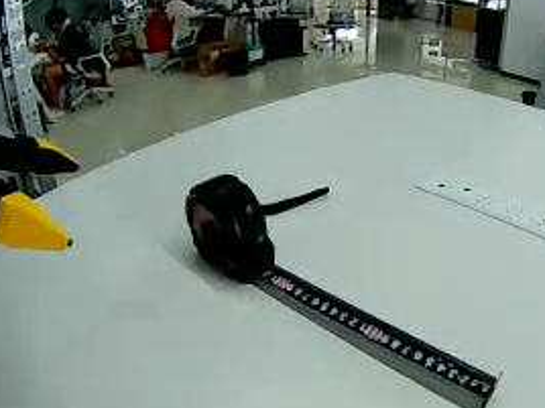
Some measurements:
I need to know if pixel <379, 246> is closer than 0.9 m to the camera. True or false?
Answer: true
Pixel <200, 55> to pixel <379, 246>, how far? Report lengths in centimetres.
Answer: 464.2
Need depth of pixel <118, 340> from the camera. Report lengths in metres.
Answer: 0.341
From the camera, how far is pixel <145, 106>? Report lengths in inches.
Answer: 149.5
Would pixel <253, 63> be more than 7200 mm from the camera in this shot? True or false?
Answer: false
